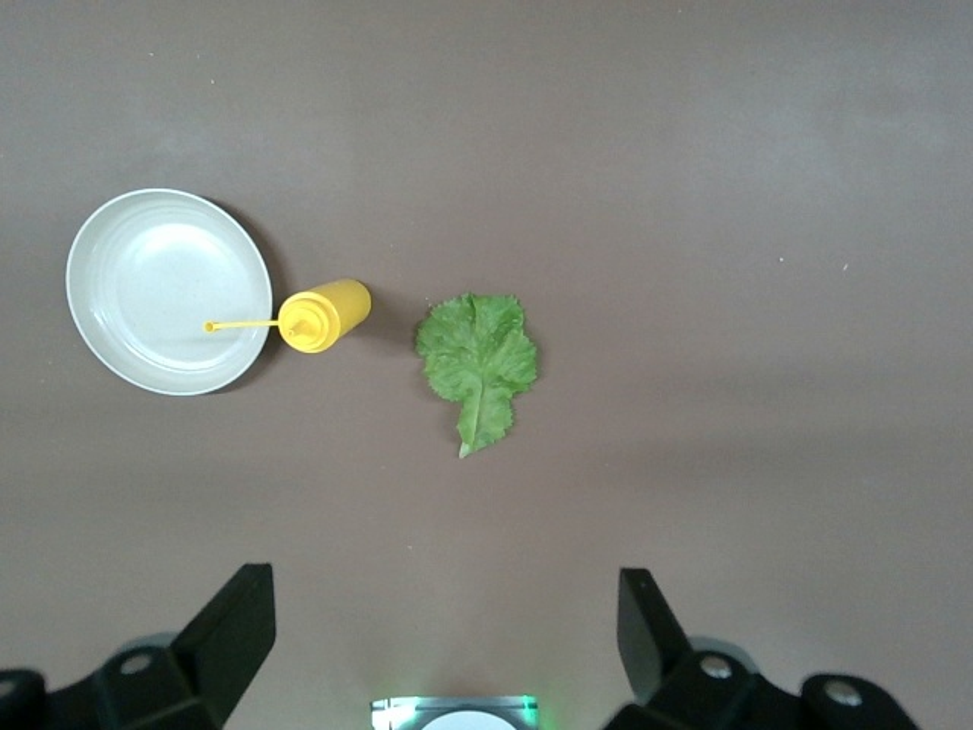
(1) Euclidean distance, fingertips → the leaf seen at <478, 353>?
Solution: Approx. 42.4 centimeters
